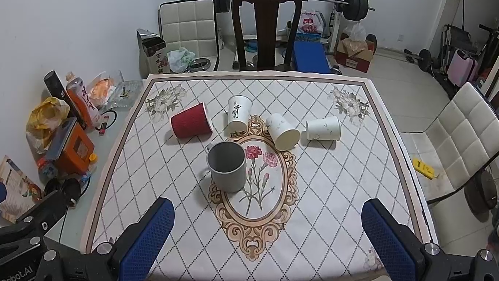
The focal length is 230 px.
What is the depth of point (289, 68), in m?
1.486
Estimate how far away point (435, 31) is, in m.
2.153
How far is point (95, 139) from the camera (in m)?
0.599
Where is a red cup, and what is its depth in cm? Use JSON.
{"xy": [192, 121], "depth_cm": 57.5}
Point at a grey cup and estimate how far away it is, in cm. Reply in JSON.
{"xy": [227, 163], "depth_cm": 49.8}
